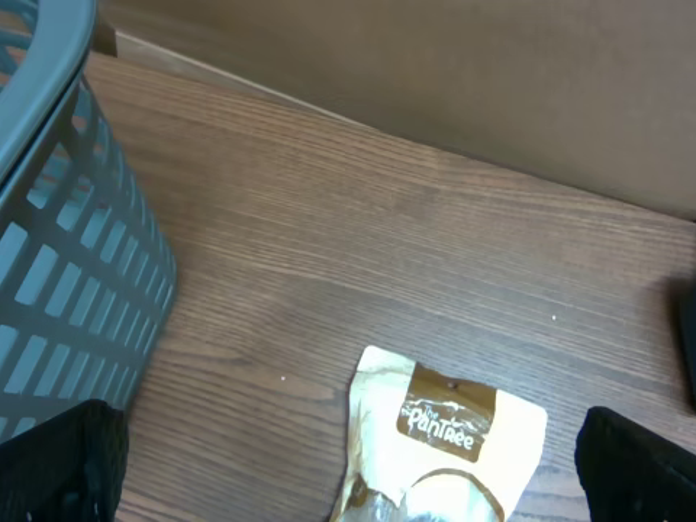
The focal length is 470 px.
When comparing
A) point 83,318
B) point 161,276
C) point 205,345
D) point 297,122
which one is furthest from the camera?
point 297,122

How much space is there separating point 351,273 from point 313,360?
0.278ft

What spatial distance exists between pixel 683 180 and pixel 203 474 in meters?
0.475

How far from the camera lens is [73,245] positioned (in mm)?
217

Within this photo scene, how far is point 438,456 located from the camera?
1.153 ft

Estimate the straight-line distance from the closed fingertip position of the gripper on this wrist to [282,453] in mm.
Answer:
305

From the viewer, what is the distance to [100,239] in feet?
0.785

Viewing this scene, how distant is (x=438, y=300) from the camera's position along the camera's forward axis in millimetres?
419

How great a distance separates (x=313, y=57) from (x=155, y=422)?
0.363 m

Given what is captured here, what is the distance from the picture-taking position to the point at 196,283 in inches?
16.60

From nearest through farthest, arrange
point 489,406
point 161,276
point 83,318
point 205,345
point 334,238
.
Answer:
point 83,318, point 161,276, point 489,406, point 205,345, point 334,238

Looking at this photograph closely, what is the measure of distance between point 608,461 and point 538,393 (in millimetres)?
334

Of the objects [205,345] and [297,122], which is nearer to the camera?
[205,345]

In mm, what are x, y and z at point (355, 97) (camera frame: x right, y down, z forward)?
(8, -170, 490)

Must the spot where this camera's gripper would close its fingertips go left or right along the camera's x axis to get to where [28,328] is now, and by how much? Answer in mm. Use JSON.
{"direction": "left", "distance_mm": 136}

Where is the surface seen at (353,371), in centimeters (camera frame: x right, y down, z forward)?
(0.4, 9.3, 39.5)

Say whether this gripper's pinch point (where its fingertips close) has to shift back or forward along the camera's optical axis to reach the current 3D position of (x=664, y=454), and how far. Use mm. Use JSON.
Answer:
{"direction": "back", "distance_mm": 23}

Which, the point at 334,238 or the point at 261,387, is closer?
the point at 261,387

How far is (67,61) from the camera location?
0.159 m

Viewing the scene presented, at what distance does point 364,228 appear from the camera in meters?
0.444

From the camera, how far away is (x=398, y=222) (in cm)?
44.6

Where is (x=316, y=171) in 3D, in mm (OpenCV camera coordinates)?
(-31, -88, 465)

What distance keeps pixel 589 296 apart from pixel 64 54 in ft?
1.386

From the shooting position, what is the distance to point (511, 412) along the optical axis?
0.371 metres

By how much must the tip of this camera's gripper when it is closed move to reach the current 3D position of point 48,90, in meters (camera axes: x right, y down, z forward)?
(-0.097, -0.090, 0.058)

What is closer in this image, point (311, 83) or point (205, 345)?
point (205, 345)

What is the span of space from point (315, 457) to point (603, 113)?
36.4 centimetres
